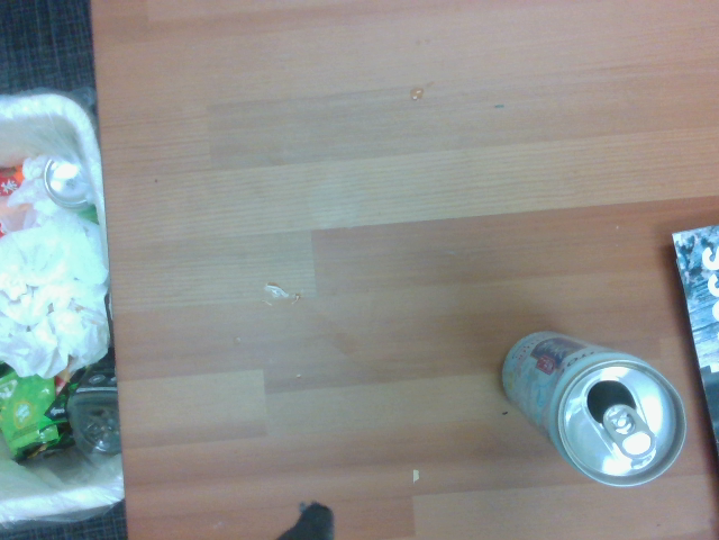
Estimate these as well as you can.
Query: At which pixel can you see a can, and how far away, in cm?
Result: column 595, row 408, 28.9 centimetres
